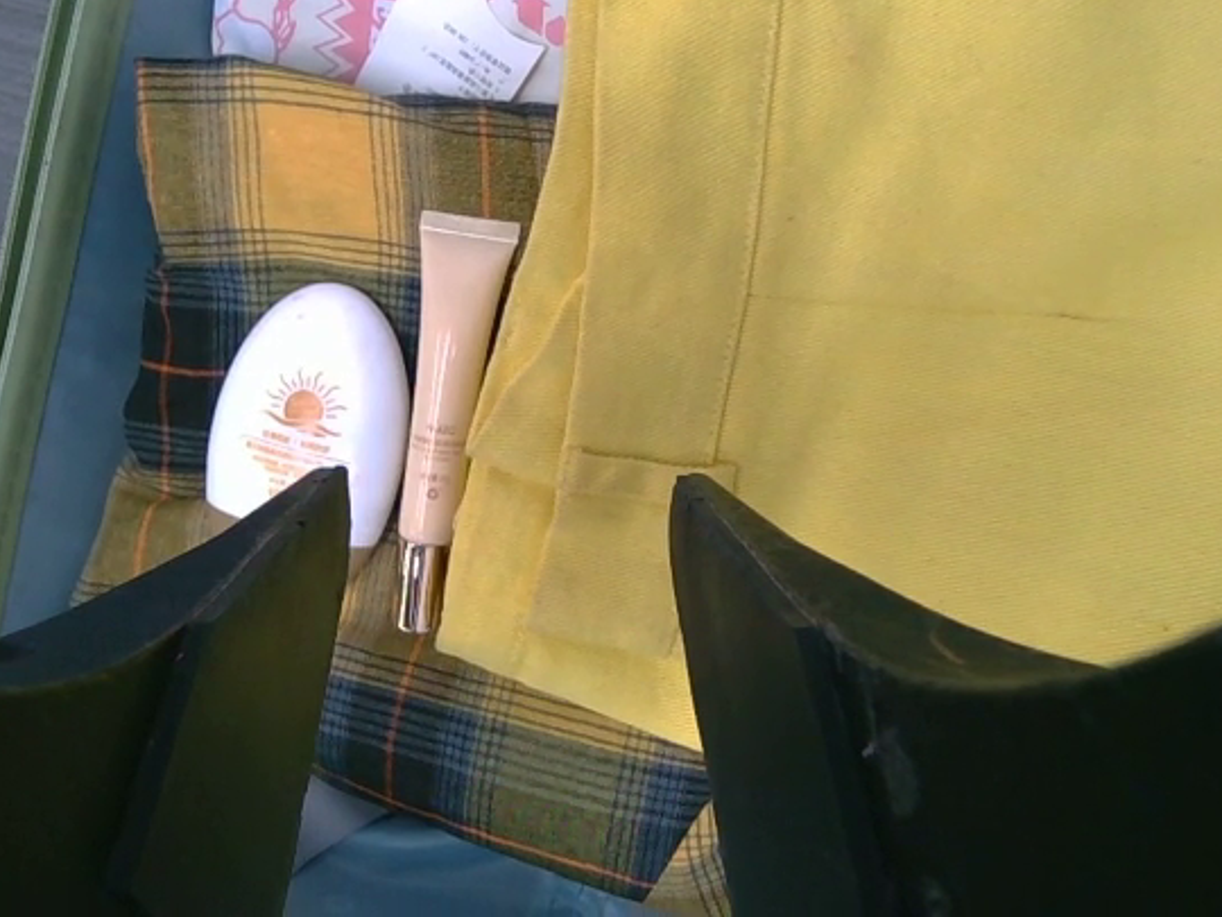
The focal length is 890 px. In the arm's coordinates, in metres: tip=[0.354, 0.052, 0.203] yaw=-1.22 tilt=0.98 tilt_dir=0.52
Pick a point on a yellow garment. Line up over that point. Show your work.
Yellow garment: pixel (890, 254)
Where the gripper would land: (593, 478)
Gap right in the picture ≈ 0.075 m
Gap up in the picture ≈ 0.056 m
Picture right, in the arm's axes = (cos(yaw), sin(yaw)) = (cos(-1.22), sin(-1.22)) = (0.344, -0.939)
Picture up, in the arm's axes = (-sin(yaw), cos(yaw)) = (0.939, 0.344)
Move = gap right × picture right + gap up × picture up = 0.075 × (0.344, -0.939) + 0.056 × (0.939, 0.344) = (0.078, -0.051) m
New position = tip + move = (0.354, 0.052) + (0.078, -0.051) = (0.432, 0.001) m
Length of the move = √(0.078² + (-0.051)²) = 0.093 m
Lined up already (within 0.02 m)? 0.093 ≥ 0.02, so no
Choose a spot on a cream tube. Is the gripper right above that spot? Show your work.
Cream tube: pixel (465, 250)
Where the gripper would land: (593, 478)
Gap right in the picture ≈ -0.039 m
Gap up in the picture ≈ 0.065 m
Picture right, in the arm's axes = (cos(yaw), sin(yaw)) = (cos(-1.22), sin(-1.22)) = (0.344, -0.939)
Picture up, in the arm's axes = (-sin(yaw), cos(yaw)) = (0.939, 0.344)
Move = gap right × picture right + gap up × picture up = -0.039 × (0.344, -0.939) + 0.065 × (0.939, 0.344) = (0.048, 0.059) m
New position = tip + move = (0.354, 0.052) + (0.048, 0.059) = (0.402, 0.111) m
Length of the move = √(0.048² + 0.059²) = 0.076 m
Lined up (within 0.02 m)? 0.076 ≥ 0.02, so no
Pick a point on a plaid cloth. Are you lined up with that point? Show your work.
Plaid cloth: pixel (293, 180)
Where the gripper would land: (593, 478)
Gap right in the picture ≈ -0.083 m
Gap up in the picture ≈ 0.084 m
Picture right, in the arm's axes = (cos(yaw), sin(yaw)) = (cos(-1.22), sin(-1.22)) = (0.344, -0.939)
Picture up, in the arm's axes = (-sin(yaw), cos(yaw)) = (0.939, 0.344)
Move = gap right × picture right + gap up × picture up = -0.083 × (0.344, -0.939) + 0.084 × (0.939, 0.344) = (0.050, 0.107) m
New position = tip + move = (0.354, 0.052) + (0.050, 0.107) = (0.404, 0.159) m
Length of the move = √(0.050² + 0.107²) = 0.118 m
Lined up (within 0.02 m)? 0.118 ≥ 0.02, so no
